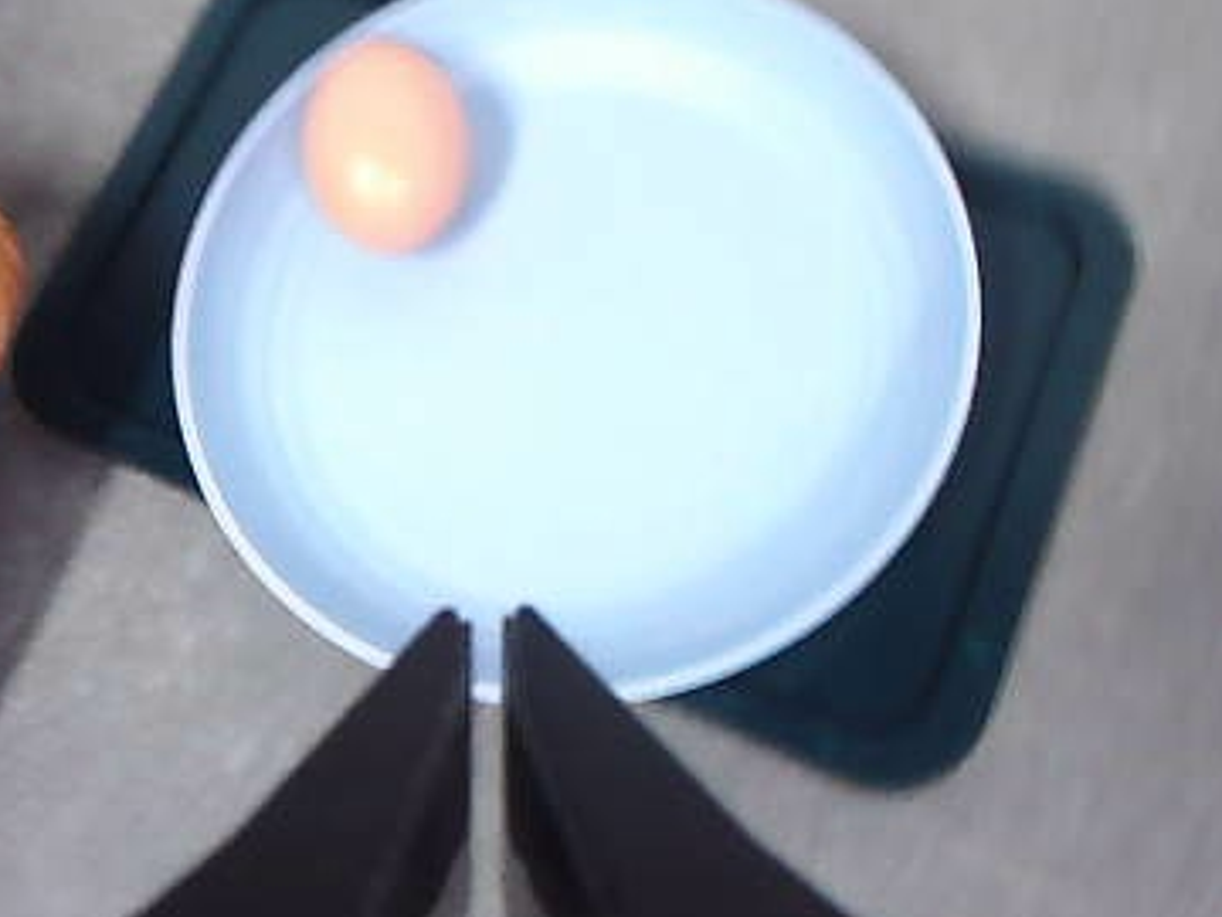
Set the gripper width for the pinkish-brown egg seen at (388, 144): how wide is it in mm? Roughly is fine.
43 mm

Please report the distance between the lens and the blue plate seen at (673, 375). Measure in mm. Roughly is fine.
390 mm

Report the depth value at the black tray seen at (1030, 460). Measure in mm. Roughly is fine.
369 mm

